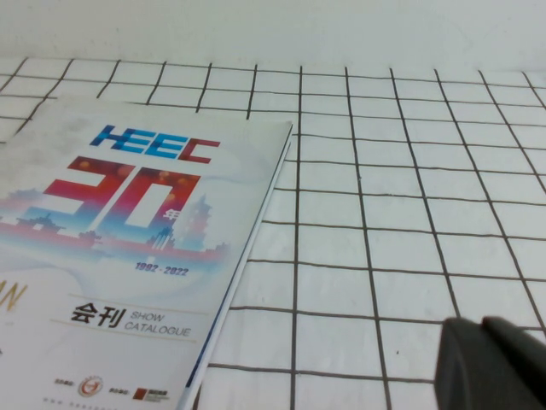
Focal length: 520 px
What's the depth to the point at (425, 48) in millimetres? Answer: It's 549 mm away.
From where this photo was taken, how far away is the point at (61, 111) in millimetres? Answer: 449 mm or so.
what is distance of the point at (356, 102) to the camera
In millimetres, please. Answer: Approximately 504 mm.
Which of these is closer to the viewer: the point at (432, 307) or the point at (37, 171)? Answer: The closer one is the point at (432, 307).
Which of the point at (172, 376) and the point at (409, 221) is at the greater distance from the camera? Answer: The point at (409, 221) is farther.
